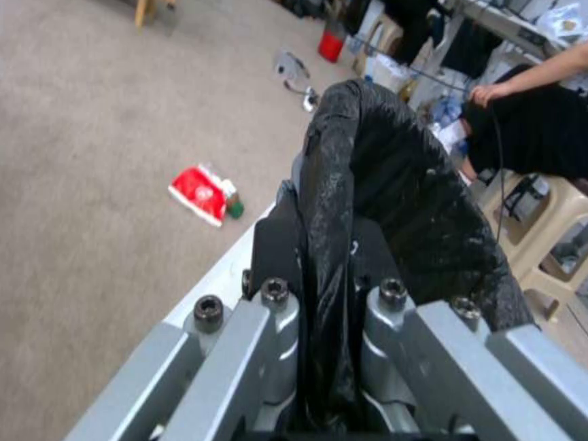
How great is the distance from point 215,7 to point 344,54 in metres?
1.386

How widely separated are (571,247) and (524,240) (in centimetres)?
39.5

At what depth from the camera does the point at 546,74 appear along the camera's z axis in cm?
128.8

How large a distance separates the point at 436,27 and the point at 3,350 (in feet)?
8.326

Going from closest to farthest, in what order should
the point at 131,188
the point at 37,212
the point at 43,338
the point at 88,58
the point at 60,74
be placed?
the point at 43,338 < the point at 37,212 < the point at 131,188 < the point at 60,74 < the point at 88,58

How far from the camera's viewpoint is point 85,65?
1.110 metres

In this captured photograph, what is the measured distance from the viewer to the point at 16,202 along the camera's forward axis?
2.236 ft

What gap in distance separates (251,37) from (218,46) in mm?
452

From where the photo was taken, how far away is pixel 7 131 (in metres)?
0.783

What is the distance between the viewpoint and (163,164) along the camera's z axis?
97.5 centimetres

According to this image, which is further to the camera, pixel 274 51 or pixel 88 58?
pixel 274 51

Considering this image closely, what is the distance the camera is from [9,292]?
1.878ft

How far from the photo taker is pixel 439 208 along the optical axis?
22.3cm

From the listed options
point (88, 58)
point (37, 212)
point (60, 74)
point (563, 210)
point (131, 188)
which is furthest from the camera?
point (563, 210)

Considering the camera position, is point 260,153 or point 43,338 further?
point 260,153

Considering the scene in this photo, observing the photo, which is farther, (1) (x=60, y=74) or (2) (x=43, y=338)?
(1) (x=60, y=74)

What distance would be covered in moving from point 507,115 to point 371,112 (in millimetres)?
1536

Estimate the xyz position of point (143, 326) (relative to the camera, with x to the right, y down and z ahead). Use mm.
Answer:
(-301, 159, 647)

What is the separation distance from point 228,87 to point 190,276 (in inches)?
37.02

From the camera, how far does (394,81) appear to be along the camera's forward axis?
2203mm

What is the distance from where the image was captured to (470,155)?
1.597m

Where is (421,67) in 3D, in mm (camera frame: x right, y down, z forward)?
(998, -896, 2584)

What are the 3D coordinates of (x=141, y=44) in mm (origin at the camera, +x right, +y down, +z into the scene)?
(-659, -573, 1392)
